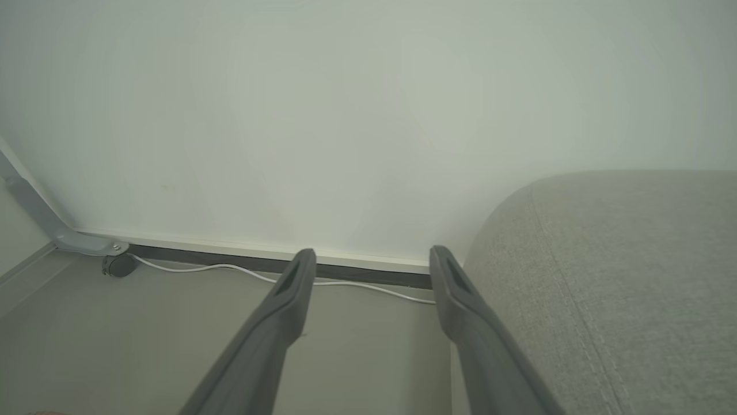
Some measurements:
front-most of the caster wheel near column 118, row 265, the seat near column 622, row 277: seat
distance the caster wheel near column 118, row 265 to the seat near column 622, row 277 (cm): 90.4
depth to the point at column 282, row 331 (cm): 7.9
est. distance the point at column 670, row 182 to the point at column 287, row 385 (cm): 53.6
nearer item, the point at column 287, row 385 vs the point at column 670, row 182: point at column 670, row 182
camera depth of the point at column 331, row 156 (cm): 46.4
